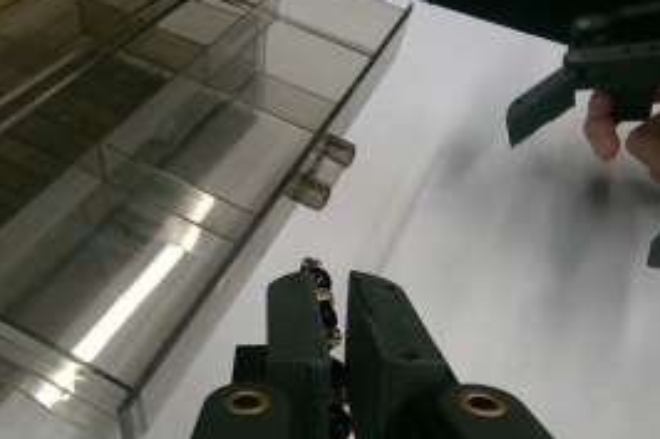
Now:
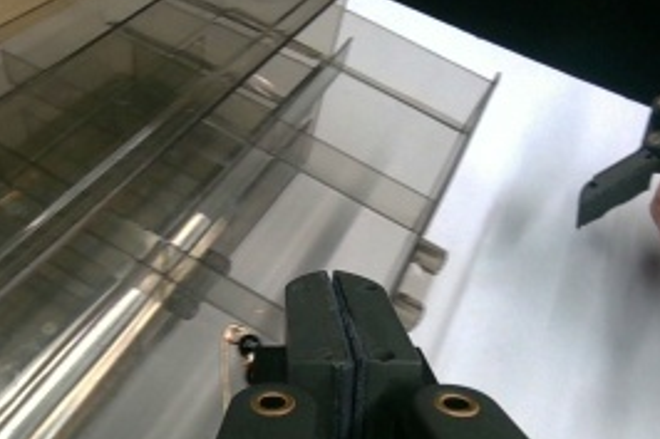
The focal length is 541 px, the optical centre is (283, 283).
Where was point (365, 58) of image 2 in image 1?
[296, 5]
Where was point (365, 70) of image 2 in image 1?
[298, 16]
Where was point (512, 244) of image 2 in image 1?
[459, 177]
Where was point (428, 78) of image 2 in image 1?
[353, 15]
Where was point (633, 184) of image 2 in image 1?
[559, 100]
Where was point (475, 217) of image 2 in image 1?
[423, 156]
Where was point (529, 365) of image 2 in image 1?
[473, 279]
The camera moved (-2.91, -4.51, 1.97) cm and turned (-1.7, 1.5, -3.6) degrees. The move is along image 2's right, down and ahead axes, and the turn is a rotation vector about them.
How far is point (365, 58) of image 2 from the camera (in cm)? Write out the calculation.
Same point in image 1: (296, 5)
Lens distortion: small
With the camera's turn undone = (296, 5) rotated by (1.7, -1.5, 3.6) degrees = (300, -14)
Shift in y = -14 - 58 = -72 px
Pixels from centre = -14 - 283 = -297 px
Depth = (focal length * move down - pixels from centre * move ahead) / shift = (541 * (-4.51) - (-297) * 1.97) / (-72) = (-2439.91 - (-585.09)) / (-72) = -1854.82 / (-72) = 25.8 cm
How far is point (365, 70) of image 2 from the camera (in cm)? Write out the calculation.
Same point in image 1: (298, 16)
Lens distortion: small
With the camera's turn undone = (298, 16) rotated by (1.7, -1.5, 3.6) degrees = (301, -3)
Shift in y = -3 - 70 = -73 px
Pixels from centre = -3 - 283 = -286 px
Depth = (focal length * move down - pixels from centre * move ahead) / shift = (541 * (-4.51) - (-286) * 1.97) / (-73) = (-2439.91 - (-563.42)) / (-73) = -1876.49 / (-73) = 25.7 cm
